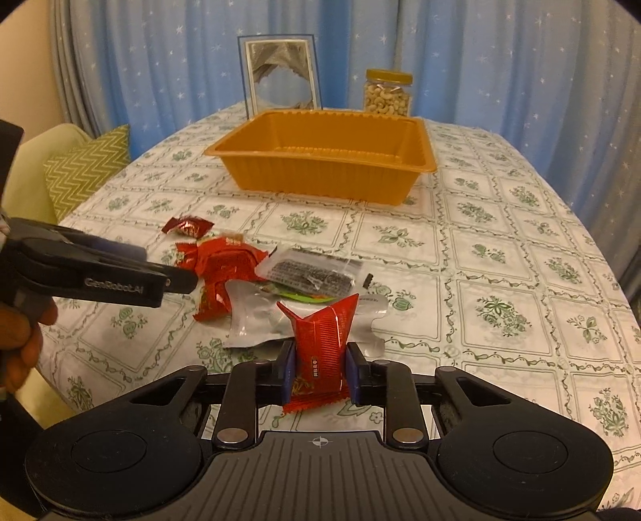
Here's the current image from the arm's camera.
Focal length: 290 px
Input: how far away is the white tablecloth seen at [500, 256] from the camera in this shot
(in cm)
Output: approx. 27.5 cm
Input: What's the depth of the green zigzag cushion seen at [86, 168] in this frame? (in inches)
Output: approx. 30.0 in
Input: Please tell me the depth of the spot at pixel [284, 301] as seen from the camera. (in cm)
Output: approx. 20.0 cm
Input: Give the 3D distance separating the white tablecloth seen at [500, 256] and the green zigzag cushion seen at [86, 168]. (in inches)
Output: approx. 46.3 in
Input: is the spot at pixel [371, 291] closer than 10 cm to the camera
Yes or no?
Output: no
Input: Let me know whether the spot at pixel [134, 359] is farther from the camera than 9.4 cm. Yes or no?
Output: yes
